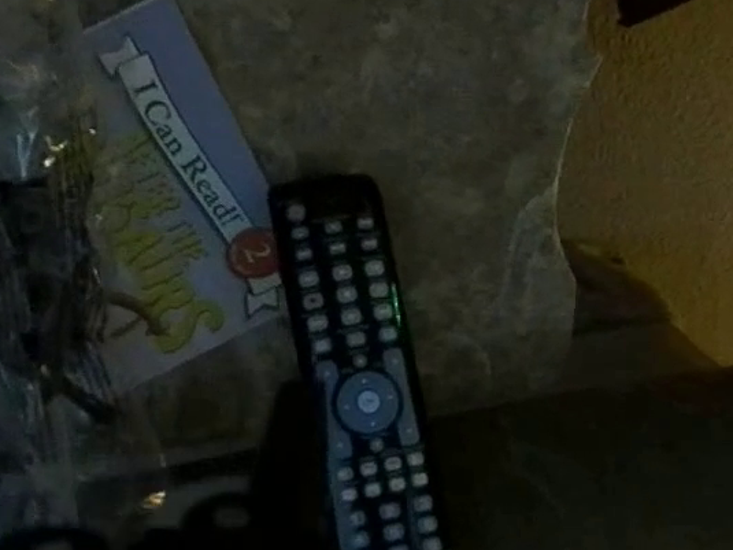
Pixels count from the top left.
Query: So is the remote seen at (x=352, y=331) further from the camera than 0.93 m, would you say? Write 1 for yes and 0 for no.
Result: 0
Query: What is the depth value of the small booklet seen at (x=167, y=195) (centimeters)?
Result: about 44.3 cm
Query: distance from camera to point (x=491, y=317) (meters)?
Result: about 0.504 m
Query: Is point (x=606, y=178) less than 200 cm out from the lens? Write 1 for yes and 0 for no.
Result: 1
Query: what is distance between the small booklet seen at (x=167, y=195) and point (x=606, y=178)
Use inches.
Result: about 30.5 in
